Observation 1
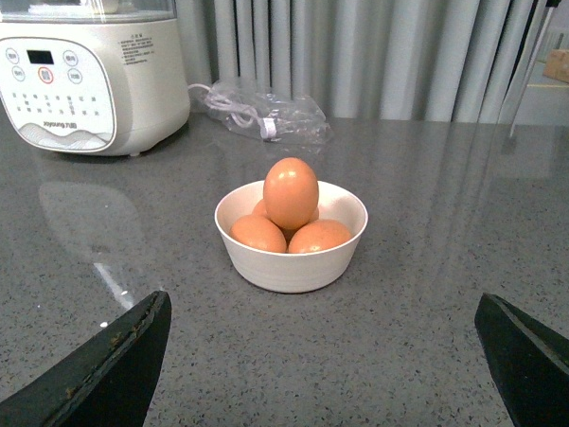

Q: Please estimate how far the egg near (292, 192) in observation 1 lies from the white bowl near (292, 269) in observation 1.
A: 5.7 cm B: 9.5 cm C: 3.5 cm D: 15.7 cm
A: A: 5.7 cm
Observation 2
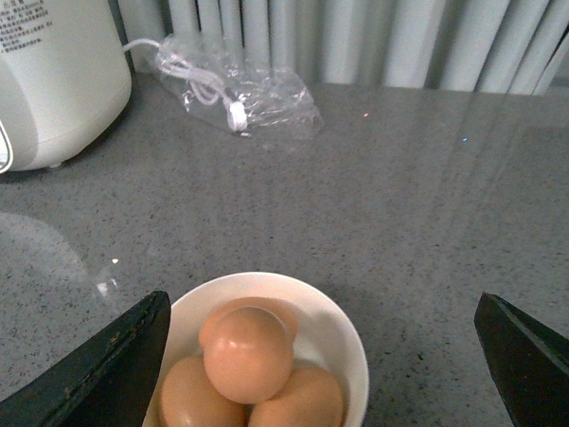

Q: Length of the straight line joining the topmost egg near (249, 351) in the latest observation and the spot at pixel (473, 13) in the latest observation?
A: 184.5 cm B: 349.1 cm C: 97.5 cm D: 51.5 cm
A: D: 51.5 cm
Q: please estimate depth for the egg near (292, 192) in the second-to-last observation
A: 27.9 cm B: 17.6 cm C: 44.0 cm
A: A: 27.9 cm
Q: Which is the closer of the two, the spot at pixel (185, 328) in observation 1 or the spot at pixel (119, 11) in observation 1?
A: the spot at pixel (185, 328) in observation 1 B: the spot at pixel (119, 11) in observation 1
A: A: the spot at pixel (185, 328) in observation 1
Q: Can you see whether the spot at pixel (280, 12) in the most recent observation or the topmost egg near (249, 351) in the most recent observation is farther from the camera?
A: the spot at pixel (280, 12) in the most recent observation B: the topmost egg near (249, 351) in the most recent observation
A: A: the spot at pixel (280, 12) in the most recent observation
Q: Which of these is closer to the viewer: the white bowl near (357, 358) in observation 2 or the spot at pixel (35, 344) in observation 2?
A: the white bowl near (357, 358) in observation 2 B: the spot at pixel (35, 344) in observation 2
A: A: the white bowl near (357, 358) in observation 2
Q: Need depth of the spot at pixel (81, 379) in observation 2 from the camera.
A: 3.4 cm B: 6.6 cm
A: B: 6.6 cm
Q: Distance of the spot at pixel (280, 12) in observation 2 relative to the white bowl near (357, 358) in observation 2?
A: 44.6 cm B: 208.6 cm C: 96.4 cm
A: A: 44.6 cm
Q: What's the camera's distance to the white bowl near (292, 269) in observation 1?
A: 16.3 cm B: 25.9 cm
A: B: 25.9 cm
